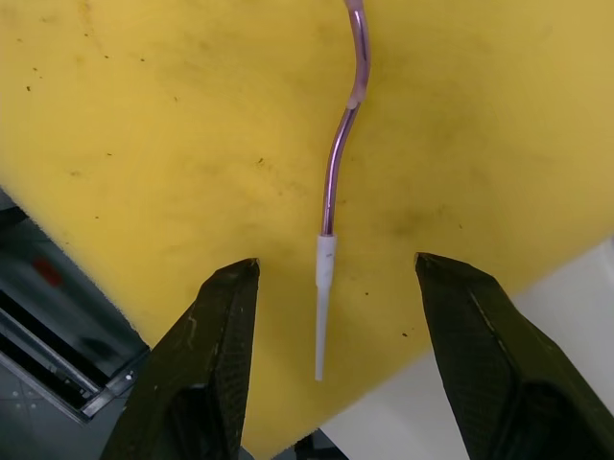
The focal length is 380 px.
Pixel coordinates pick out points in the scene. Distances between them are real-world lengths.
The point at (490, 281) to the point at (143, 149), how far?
Around 9.0cm
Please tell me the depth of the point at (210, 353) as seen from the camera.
Around 6.4cm
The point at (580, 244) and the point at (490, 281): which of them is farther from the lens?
The point at (580, 244)
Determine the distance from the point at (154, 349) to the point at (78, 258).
Around 5.4cm
